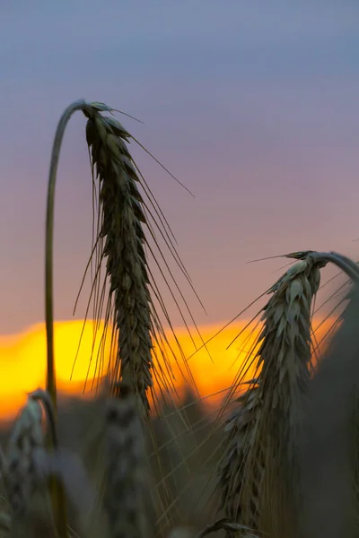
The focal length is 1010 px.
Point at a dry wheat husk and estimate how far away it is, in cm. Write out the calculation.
Position in the image: (273, 409)
Edges: (251, 527), (308, 255)
Size in the image = √((308 - 251)² + (527 - 255)²) = 278 px
Physical size ≈ 9.0 cm
Depth = focal length × physical size / size in the image = 1010 × 9.0 / 278 = 32.7 cm
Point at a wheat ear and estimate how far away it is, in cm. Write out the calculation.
Position in the image: (124, 253)
Edges: (108, 118), (145, 412)
Size in the image = √((145 - 108)² + (412 - 118)²) = 296 px
Physical size ≈ 10.4 cm
Depth = focal length × physical size / size in the image = 1010 × 10.4 / 296 = 35.5 cm
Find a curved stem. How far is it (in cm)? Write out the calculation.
Position in the image: (48, 305)
Edges: (59, 534), (74, 104)
Size in the image = √((74 - 59)² + (534 - 104)²) = 430 px
Physical size ≈ 13.2 cm
Depth = focal length × physical size / size in the image = 1010 × 13.2 / 430 = 31.0 cm
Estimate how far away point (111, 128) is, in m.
0.361
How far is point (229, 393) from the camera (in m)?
0.361
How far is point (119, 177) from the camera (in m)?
0.358
